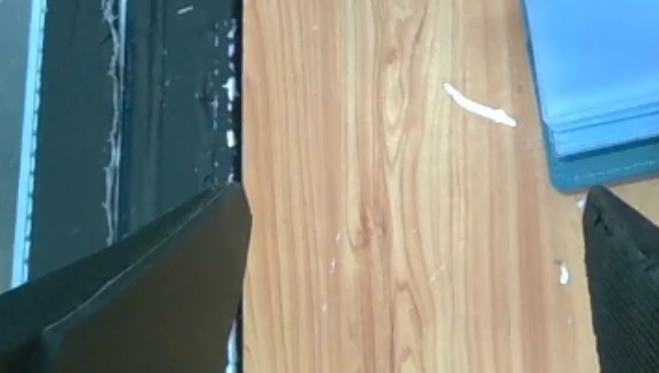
3D dist the surface at (x=160, y=318) to the surface at (x=537, y=273)	19.9 cm
which nearer the surface at (x=607, y=102) or the surface at (x=160, y=318)	The surface at (x=160, y=318)
the surface at (x=249, y=362) to the surface at (x=195, y=97) straight line	12.1 cm
closest between the surface at (x=537, y=273) and the surface at (x=195, y=97)	The surface at (x=537, y=273)
